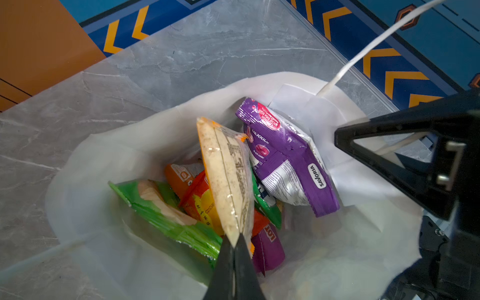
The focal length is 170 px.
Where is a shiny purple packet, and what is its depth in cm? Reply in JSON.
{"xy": [289, 169], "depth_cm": 18.8}
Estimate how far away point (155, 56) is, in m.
0.459
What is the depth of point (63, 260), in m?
0.321
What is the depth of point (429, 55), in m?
0.380
